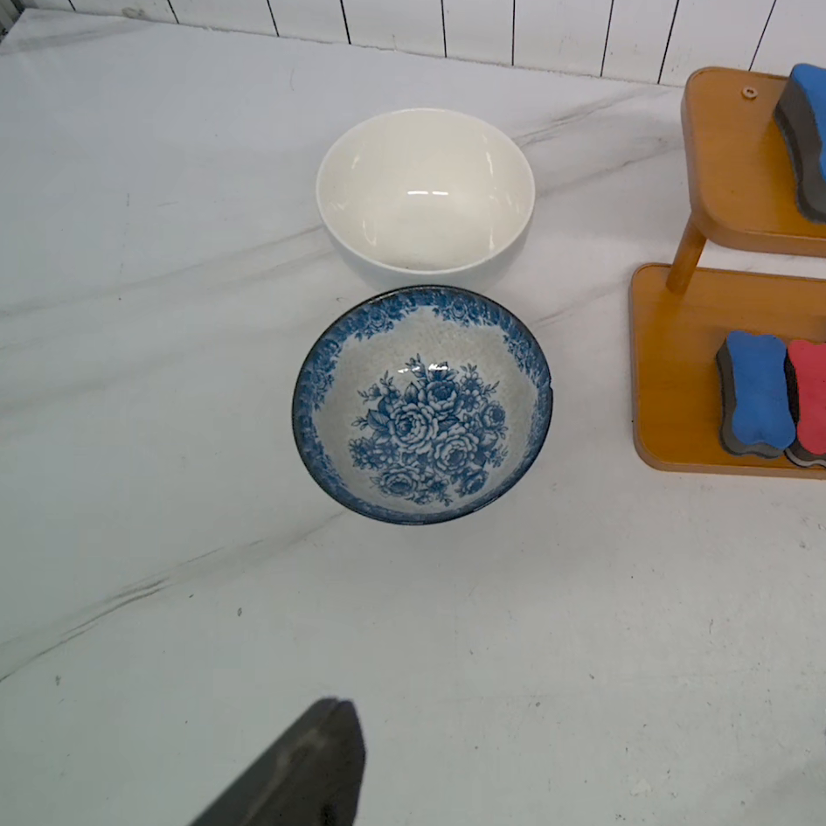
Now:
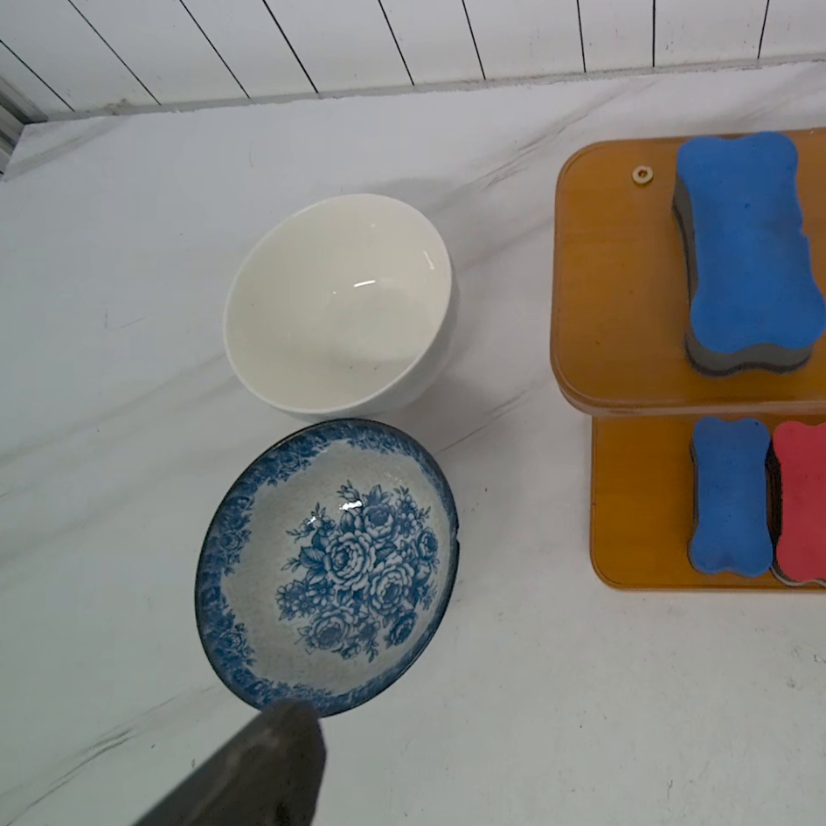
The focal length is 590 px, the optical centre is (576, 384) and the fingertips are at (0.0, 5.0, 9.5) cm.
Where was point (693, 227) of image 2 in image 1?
[809, 117]
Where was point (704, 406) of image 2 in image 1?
[813, 242]
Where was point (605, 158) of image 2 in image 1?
[720, 78]
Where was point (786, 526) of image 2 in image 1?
[803, 413]
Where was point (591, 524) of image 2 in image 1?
[634, 414]
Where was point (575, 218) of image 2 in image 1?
[704, 112]
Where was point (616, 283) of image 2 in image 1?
[738, 158]
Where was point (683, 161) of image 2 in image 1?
[797, 75]
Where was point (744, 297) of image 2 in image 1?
out of view
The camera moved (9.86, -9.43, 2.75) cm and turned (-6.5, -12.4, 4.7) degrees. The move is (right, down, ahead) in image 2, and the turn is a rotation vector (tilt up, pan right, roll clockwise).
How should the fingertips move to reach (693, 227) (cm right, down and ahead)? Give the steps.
Same point in image 1: (809, 117)
Lens distortion: small
Without the rotation = (809, 117) rotated by (6.5, 12.4, -4.7) degrees = (965, -36)
Disparity in x = 965 - 693 = 272 px
Pixels from centre = 965 - 576 = 389 px
Depth = (focal length * move right - pixels from centre * move ahead) / disparity = (590 * 9.86 - 389 * 2.75) / 272 = (5817.4 - 1069.75) / 272 = 4747.65 / 272 = 17.5 cm
Right of the camera: about 3.5 cm
Down from the camera: about -4.3 cm
From the fingertips = (right, down, depth) - fingertips = (3.5, -4.3, 17.5) - (0.0, 5.0, 9.5) = (3.5, -9.3, 8.0) cm
Between the fingers? no
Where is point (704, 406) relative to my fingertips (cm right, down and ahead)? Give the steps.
Same point in image 1: (813, 242)
Lens distortion: small
Without the rotation = (813, 242) rotated by (6.5, 12.4, -4.7) degrees = (974, 118)
Disparity in y = 118 - 406 = -288 px
Pixels from centre = 118 - 384 = -266 px
Depth = (focal length * move down - pixels from centre * move ahead) / disparity = (590 * (-9.43) - (-266) * 2.75) / (-288) = (-5563.7 - (-731.5)) / (-288) = -4832.2 / (-288) = 16.8 cm
Right of the camera = (x - centre x) * depth / focal length = (704 - 576) * 16.8 / 590 = 3.6 cm
Down from the camera = (y - centre y) * depth / focal length = (406 - 384) * 16.8 / 590 = 0.6 cm
From the fingertips = (right, down, depth) - fingertips = (3.6, 0.6, 16.8) - (0.0, 5.0, 9.5) = (3.6, -4.4, 7.3) cm
Between the fingers? no
